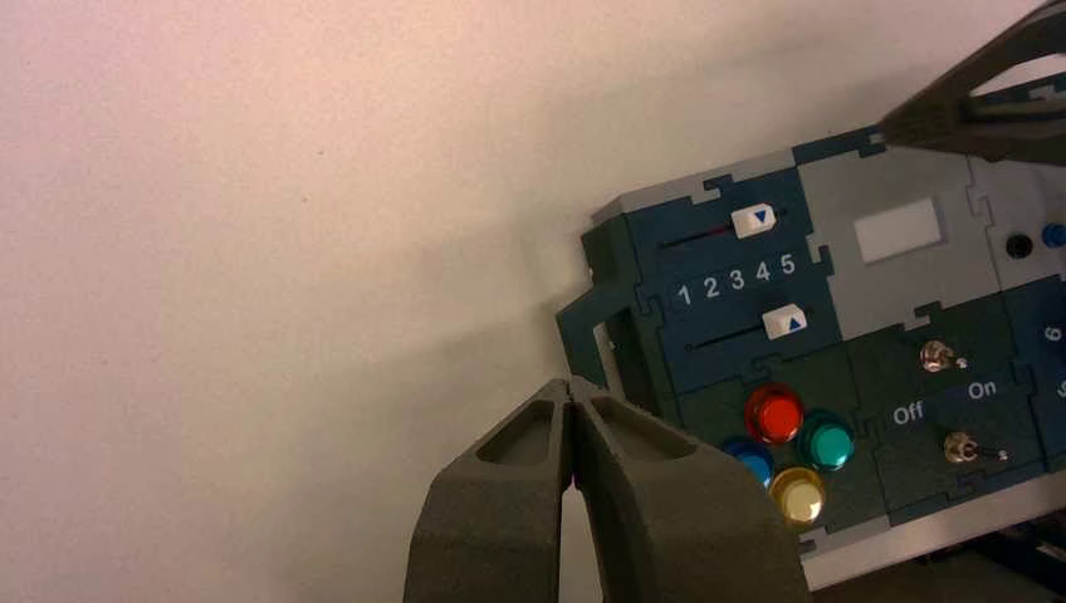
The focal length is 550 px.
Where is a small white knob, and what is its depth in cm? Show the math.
Pixel: (754, 220)
Opposite edges: (733, 226), (775, 214)
Size in the image = √((775 - 733)² + (226 - 214)²) = 44 px
Actual size ≈ 2.1 cm
Depth = focal length · actual size / size in the image = 550 · 2.1 / 44 = 26.2 cm
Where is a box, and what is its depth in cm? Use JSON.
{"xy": [742, 283], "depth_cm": 29.1}
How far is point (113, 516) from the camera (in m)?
0.345
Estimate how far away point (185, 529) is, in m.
0.349
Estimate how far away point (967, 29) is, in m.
0.394
